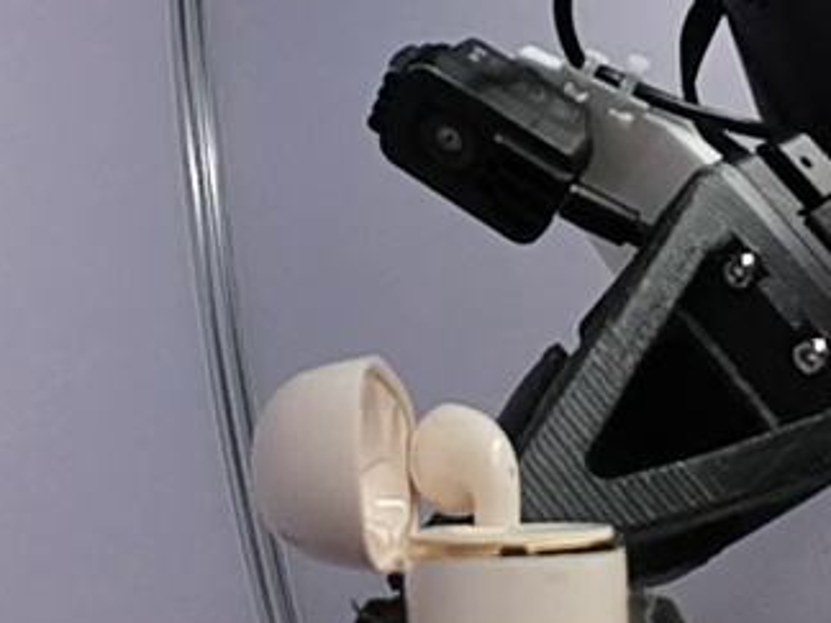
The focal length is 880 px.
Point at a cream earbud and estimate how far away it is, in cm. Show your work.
Pixel: (462, 462)
Opposite edges: (411, 466), (516, 466)
Size in pixels = 516 - 411 = 105 px
Actual size ~ 1.3 cm
Depth = focal length * actual size / size in pixels = 880 * 1.3 / 105 = 10.9 cm
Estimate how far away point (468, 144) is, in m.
0.213
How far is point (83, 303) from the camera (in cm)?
72.6
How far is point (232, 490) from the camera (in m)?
0.866
